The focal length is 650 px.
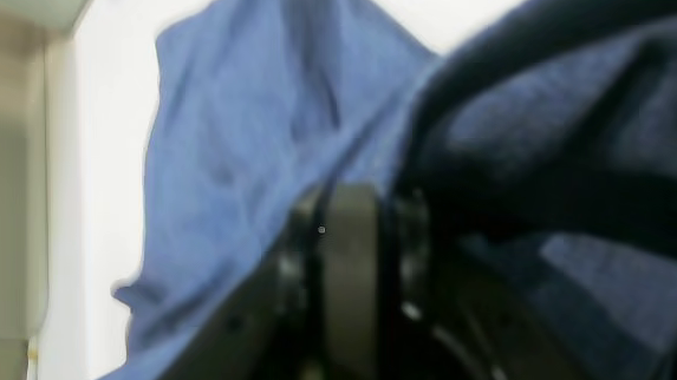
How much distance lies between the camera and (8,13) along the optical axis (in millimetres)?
758

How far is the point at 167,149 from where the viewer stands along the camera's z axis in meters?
0.47

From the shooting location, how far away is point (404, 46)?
0.31 metres

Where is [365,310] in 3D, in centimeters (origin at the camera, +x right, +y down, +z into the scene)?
(0.4, 1.7, 8.9)

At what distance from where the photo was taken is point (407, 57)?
305mm

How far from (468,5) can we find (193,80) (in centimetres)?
22.9

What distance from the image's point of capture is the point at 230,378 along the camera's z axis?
73 mm

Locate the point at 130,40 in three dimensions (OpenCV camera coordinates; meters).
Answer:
(-0.177, -0.127, 0.608)

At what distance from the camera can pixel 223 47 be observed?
430mm

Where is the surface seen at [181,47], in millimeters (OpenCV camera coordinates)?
(-110, -100, 496)

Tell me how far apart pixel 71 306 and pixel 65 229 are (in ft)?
0.27

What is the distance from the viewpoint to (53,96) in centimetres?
74.6

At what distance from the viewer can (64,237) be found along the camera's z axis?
633mm

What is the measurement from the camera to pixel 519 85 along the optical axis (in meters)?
0.13
